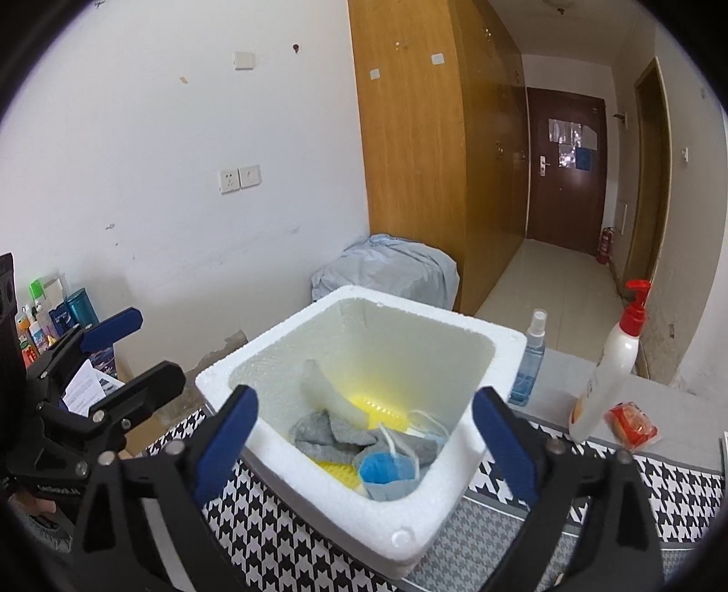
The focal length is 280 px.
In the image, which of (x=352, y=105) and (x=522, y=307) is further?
(x=522, y=307)

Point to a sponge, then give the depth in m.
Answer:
[337, 401], 0.255 m

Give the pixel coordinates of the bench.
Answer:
(578, 510)

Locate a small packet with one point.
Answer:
[630, 424]

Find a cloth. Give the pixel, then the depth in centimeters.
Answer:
(328, 433), 24.7 centimeters

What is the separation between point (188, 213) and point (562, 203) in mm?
3711

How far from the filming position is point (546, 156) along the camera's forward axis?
97.25 inches

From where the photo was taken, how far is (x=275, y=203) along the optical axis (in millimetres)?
1079

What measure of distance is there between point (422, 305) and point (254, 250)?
1.007 meters

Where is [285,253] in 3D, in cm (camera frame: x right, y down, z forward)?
(-35.5, -25.3, 119.7)

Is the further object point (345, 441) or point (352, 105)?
point (352, 105)

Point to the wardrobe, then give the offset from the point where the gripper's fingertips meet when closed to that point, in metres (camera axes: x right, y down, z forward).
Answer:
[410,137], offset (0.223, -0.882, 1.036)

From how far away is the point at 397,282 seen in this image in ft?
3.815

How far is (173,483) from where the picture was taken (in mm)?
47

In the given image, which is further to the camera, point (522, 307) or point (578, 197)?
point (578, 197)

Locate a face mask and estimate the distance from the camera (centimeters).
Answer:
(387, 469), 15.9 centimeters

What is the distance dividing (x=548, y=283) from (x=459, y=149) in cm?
166.4

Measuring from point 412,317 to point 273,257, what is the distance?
1.053 metres

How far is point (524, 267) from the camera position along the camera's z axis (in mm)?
2405

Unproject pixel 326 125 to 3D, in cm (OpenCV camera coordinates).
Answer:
(-18.1, -89.3, 112.5)

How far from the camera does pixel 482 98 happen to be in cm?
108.9

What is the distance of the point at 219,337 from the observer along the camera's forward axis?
104.5 centimetres

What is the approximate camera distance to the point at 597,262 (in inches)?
96.09
